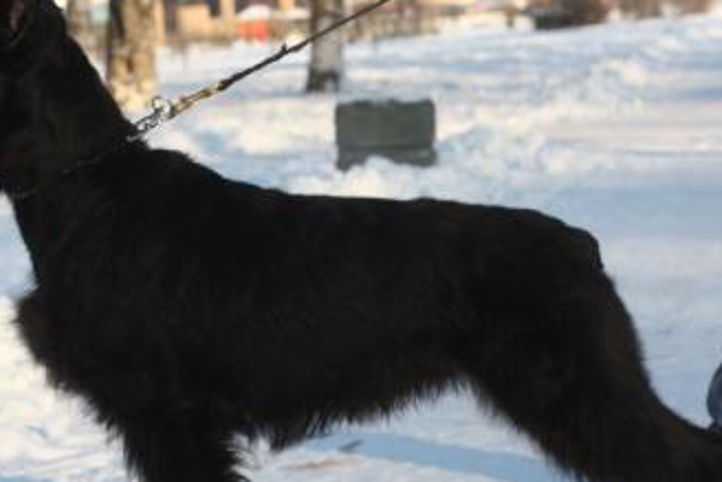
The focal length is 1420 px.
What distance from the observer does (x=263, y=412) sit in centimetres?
329

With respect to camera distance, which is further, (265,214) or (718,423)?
(718,423)

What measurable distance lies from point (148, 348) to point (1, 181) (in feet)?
1.89

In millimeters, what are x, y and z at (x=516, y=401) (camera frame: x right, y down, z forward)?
(344, 356, 3148)

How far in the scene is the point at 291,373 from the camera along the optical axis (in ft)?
10.6

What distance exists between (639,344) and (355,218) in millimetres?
705

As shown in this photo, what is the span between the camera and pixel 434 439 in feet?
15.8

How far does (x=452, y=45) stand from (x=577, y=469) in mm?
45387

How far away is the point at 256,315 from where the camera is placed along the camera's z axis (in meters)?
3.20

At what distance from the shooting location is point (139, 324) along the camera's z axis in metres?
3.17

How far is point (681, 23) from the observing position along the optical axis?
193ft

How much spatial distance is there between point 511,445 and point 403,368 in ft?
5.08

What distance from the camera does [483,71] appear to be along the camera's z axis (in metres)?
29.0

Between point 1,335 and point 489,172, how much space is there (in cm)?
582

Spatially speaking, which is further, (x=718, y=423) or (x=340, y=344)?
(x=718, y=423)

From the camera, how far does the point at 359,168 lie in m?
10.5

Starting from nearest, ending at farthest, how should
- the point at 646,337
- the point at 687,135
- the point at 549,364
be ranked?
the point at 549,364, the point at 646,337, the point at 687,135

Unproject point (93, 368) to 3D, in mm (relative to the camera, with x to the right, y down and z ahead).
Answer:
(-605, 288, 3199)

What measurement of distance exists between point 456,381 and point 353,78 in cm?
2454

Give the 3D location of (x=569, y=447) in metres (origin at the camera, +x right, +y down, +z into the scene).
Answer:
(0.46, 0.46, 3.16)

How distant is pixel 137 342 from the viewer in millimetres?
3169

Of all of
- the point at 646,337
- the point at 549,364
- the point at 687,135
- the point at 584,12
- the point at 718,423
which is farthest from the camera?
the point at 584,12
